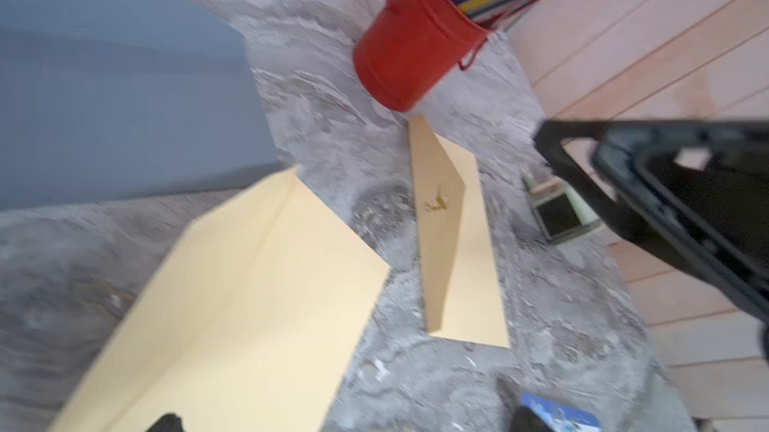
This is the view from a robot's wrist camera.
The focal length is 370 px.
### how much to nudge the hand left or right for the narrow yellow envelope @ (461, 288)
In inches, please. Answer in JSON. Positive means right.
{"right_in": 4.2}

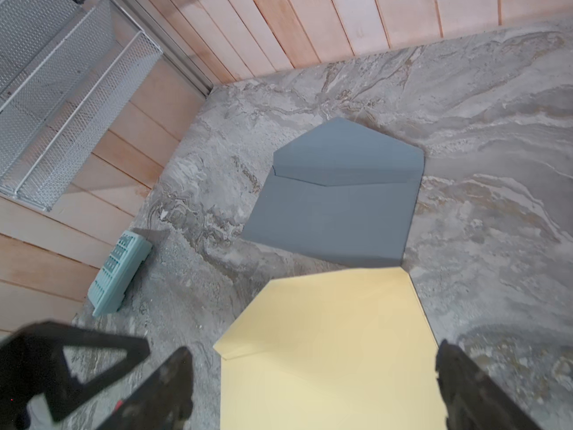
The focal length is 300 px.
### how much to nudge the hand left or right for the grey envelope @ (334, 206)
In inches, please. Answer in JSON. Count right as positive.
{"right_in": 0.6}

